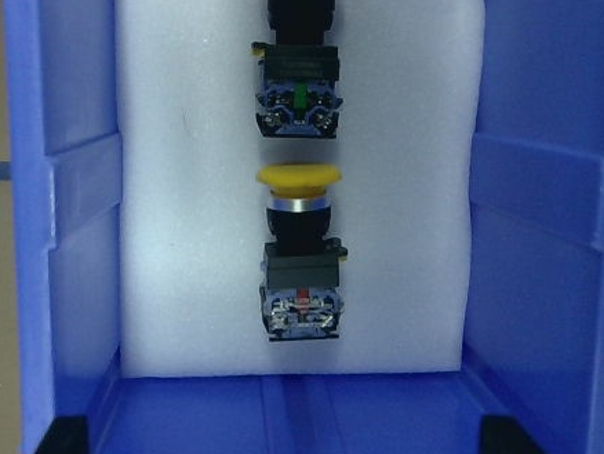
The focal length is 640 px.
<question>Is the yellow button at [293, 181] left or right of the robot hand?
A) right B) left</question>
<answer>A</answer>
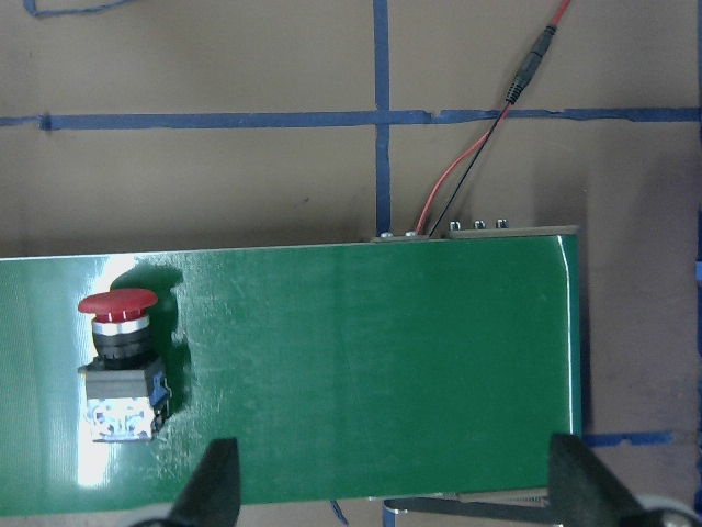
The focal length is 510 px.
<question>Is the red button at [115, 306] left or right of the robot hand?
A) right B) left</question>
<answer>B</answer>
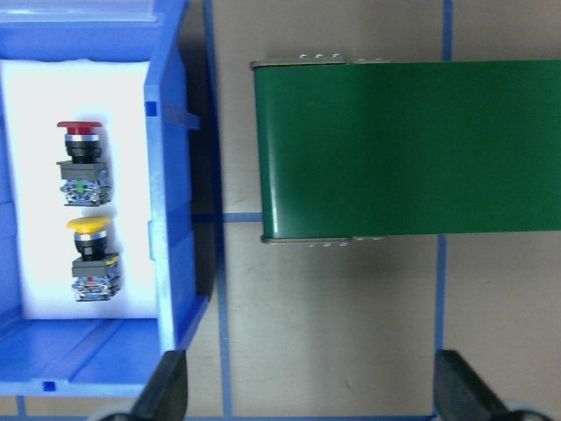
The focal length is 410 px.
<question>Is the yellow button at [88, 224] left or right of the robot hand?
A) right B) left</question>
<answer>B</answer>
